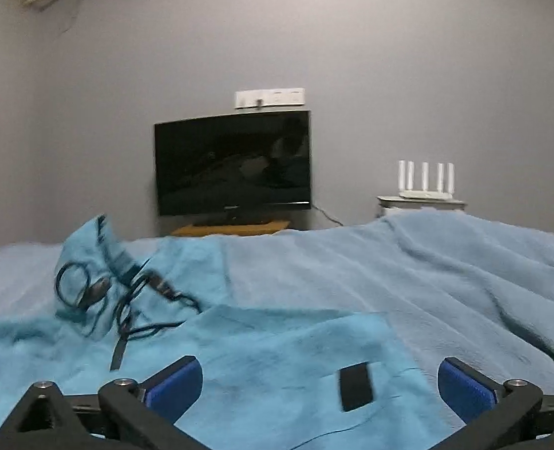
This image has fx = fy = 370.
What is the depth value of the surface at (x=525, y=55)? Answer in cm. 169.1 cm
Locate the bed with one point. (x=539, y=302)
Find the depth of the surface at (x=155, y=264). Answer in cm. 51.4 cm
